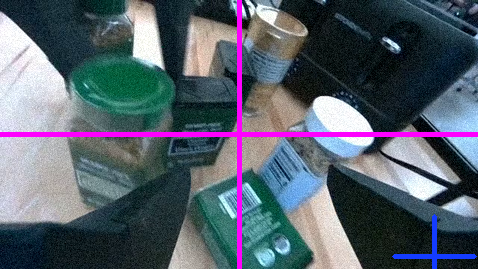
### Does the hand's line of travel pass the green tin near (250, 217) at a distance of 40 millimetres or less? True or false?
False.

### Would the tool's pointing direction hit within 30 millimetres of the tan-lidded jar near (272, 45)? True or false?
False.

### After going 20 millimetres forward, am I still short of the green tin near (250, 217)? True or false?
True.

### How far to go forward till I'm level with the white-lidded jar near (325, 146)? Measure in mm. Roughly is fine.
About 43 millimetres.

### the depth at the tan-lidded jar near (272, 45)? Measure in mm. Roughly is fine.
About 232 millimetres.

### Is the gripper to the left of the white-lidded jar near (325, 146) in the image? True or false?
True.

